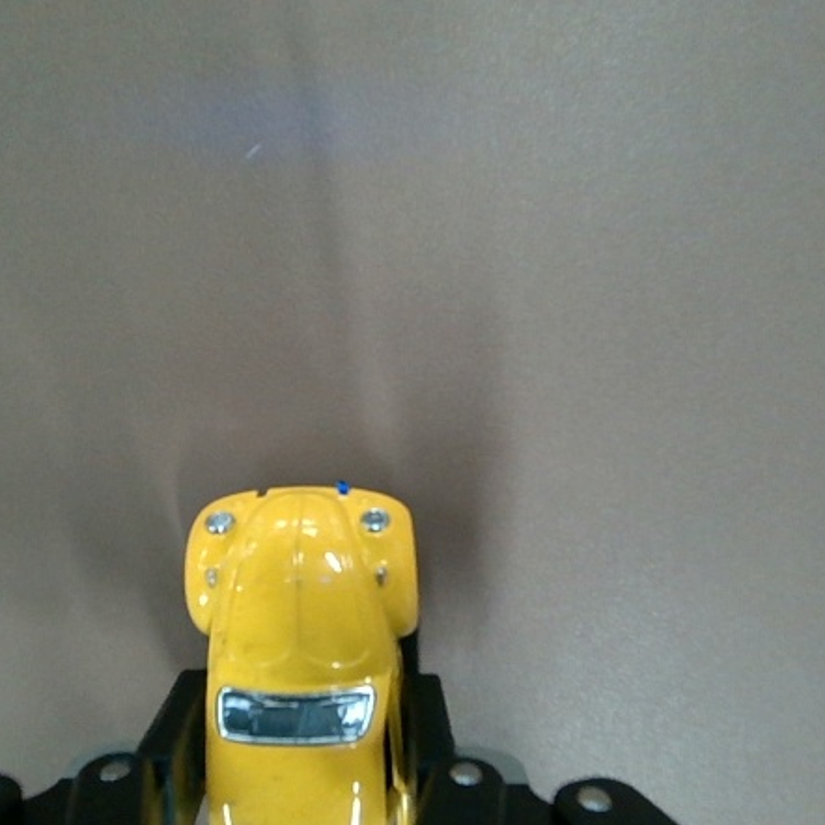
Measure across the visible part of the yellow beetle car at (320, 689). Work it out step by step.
Physical size ≈ 3.6 cm
Opposite edges: (208, 689), (400, 689)
Size in the image = 400 − 208 = 192 px
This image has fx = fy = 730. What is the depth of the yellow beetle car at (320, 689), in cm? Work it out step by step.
Distance = focal length × physical size / size in the image = 730 × 3.6 / 192 = 13.7 cm
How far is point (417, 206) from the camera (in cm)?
14.3
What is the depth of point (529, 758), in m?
0.164
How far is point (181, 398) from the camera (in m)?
0.153
